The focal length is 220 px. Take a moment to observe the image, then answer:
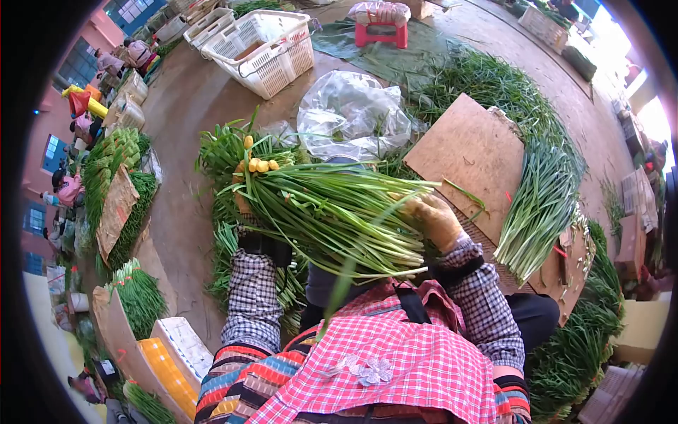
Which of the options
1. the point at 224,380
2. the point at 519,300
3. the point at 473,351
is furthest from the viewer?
the point at 519,300

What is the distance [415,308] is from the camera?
0.313 m

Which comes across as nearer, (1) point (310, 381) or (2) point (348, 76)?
(1) point (310, 381)

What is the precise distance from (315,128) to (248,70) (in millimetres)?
487

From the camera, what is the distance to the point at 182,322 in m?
0.835

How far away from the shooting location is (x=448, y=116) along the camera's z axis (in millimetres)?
509

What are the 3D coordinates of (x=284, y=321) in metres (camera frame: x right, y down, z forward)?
(-0.263, 0.403, 0.768)

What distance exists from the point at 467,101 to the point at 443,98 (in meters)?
0.525

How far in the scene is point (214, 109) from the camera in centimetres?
115.8

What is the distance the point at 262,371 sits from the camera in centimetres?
17.5

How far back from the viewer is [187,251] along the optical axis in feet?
3.138

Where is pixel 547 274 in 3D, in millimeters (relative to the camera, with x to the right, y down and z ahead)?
(568, 156, 414)

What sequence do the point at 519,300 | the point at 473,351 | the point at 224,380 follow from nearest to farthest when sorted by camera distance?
the point at 224,380 < the point at 473,351 < the point at 519,300

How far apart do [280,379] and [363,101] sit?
43.89 inches

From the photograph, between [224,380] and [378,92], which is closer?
[224,380]

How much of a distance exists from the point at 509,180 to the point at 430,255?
0.341 metres

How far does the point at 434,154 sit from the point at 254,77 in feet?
3.131

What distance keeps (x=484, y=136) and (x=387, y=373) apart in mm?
619

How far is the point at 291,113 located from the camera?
1.032 meters

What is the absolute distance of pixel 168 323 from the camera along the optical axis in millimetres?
731

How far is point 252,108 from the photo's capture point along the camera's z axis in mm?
1100

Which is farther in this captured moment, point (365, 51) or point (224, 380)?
point (365, 51)

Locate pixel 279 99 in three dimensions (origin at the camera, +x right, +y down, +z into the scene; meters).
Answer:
(-0.406, -0.701, 1.066)
